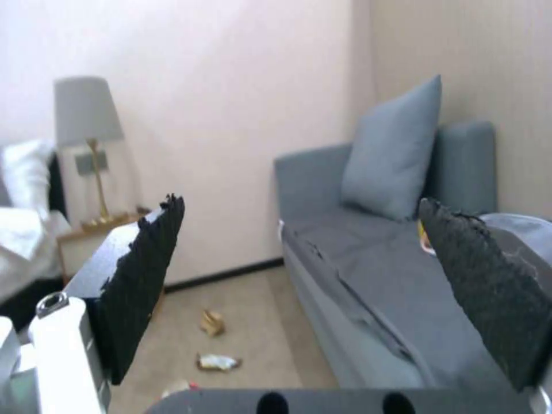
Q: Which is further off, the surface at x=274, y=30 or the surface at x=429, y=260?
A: The surface at x=274, y=30
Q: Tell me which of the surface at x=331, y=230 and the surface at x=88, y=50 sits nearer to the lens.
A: The surface at x=331, y=230
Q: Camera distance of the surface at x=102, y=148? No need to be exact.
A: 1.8 meters
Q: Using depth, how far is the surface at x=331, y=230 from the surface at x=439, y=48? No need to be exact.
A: 0.9 meters
